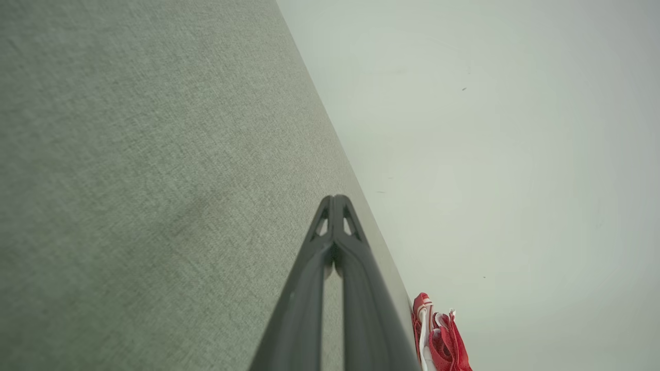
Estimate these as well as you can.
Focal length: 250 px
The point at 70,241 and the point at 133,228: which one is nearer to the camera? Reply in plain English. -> The point at 70,241 sits closer.
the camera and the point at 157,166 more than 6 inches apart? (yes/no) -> No.
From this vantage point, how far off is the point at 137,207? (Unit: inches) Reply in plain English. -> Looks like 4.4 inches.
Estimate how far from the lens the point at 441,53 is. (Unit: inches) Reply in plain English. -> 17.6 inches or so.
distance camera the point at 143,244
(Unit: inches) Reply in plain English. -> It's about 4.3 inches away.
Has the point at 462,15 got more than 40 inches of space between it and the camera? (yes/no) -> No.
